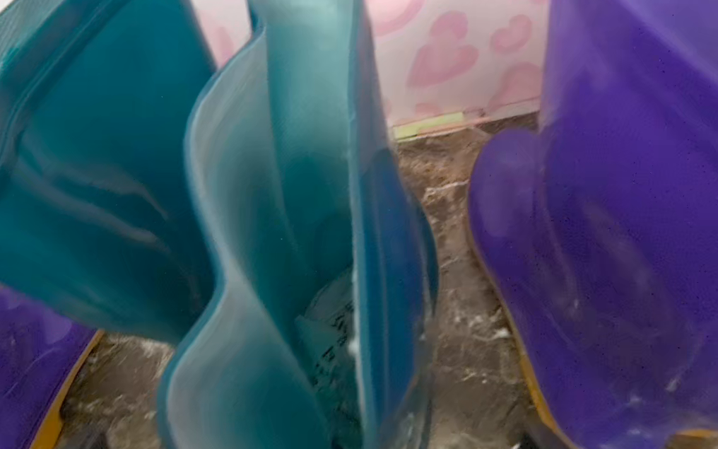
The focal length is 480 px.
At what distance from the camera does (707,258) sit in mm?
152

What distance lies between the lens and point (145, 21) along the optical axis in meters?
0.209

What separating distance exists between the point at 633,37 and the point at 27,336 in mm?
395

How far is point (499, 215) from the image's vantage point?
38.6 cm

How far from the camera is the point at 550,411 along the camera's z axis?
31.8 cm

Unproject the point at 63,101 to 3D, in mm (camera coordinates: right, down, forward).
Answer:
(-119, -46, 176)

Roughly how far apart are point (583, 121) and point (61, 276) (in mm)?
209

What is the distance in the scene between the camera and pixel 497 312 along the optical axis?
39.0 centimetres

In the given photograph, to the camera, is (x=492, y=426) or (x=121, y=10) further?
(x=492, y=426)

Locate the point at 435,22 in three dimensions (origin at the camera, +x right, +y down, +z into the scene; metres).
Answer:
(0.069, -0.177, 0.440)

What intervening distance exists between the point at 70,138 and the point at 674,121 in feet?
0.683

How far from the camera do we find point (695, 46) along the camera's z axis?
0.129 metres

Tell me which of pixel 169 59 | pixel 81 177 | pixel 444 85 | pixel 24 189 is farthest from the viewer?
pixel 444 85

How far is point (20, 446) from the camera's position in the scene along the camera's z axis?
12.53 inches

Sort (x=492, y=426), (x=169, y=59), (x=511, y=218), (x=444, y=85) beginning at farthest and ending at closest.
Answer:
(x=444, y=85)
(x=511, y=218)
(x=492, y=426)
(x=169, y=59)

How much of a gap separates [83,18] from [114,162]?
5.9 centimetres

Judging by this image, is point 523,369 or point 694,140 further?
point 523,369

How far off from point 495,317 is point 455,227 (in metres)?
0.082

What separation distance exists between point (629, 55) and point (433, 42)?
33.3 cm

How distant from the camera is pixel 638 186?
0.548ft

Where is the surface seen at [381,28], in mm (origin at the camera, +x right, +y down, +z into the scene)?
(19, -172, 435)

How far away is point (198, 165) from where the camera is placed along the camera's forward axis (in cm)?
12.0

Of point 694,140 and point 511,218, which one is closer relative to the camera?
point 694,140
